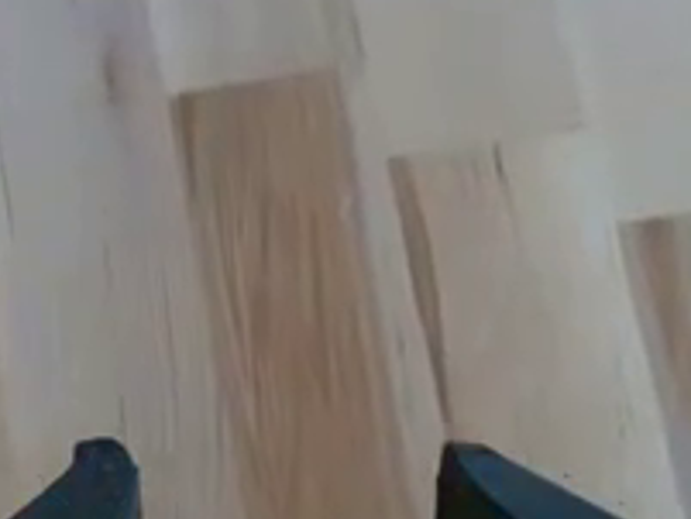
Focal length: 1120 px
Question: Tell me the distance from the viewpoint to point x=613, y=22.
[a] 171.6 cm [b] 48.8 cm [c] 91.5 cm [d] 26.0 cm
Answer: [d] 26.0 cm

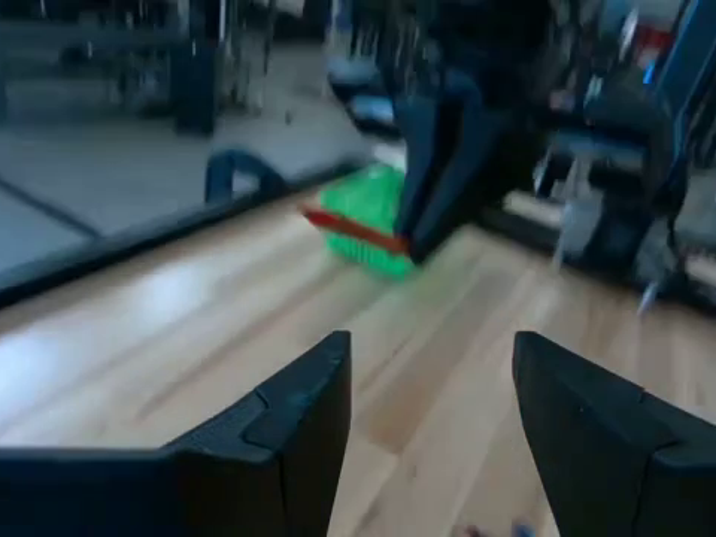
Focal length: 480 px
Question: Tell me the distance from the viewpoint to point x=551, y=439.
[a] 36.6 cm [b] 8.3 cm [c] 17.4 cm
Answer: [b] 8.3 cm

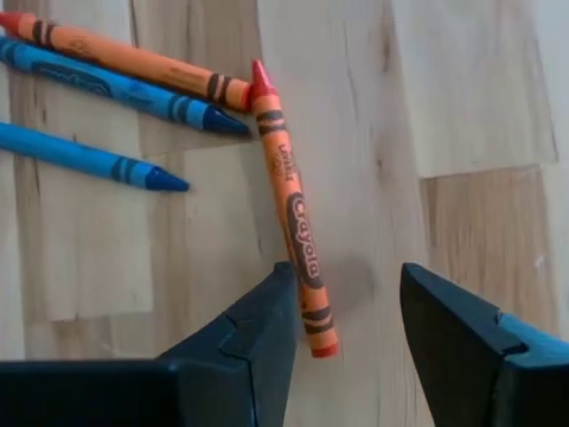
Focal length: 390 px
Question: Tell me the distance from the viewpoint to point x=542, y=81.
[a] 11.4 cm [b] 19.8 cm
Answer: [a] 11.4 cm

